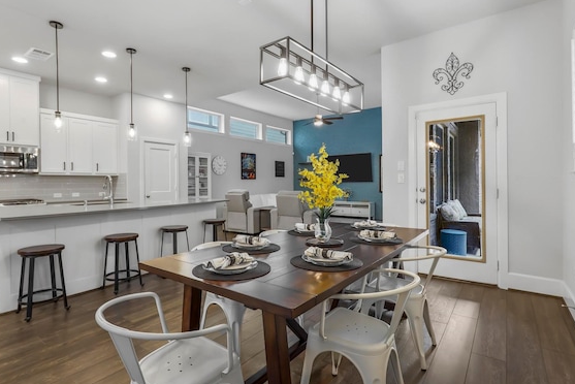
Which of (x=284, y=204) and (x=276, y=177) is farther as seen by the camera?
(x=276, y=177)

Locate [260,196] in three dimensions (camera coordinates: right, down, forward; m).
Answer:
(-0.74, 0.12, 8.38)

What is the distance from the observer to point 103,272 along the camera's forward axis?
351 cm

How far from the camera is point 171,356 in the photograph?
139cm

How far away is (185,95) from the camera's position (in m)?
6.10

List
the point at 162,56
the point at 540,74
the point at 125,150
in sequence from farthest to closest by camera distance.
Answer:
the point at 125,150 > the point at 162,56 > the point at 540,74

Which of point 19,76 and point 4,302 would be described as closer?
point 4,302

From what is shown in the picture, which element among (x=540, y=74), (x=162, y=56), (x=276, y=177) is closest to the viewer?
(x=540, y=74)

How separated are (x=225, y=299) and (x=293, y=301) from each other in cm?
82

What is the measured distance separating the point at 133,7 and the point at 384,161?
339 centimetres

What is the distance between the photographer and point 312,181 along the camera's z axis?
207 centimetres

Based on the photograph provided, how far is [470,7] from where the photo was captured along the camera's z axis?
328cm

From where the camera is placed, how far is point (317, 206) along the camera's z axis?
2.16 meters

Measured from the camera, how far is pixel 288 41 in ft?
6.55

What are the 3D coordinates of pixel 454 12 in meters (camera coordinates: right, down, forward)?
(1.80, -1.94, 3.36)

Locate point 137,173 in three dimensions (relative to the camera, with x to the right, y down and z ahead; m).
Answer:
(-2.96, -0.36, 5.95)

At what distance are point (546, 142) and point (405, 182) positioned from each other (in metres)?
1.41

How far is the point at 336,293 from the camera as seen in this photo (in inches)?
58.9

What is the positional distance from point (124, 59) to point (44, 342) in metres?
3.63

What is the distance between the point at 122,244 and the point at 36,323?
1.27m

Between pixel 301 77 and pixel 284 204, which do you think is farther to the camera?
pixel 284 204

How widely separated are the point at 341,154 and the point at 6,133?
24.9ft

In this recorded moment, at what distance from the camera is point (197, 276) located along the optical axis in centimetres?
153
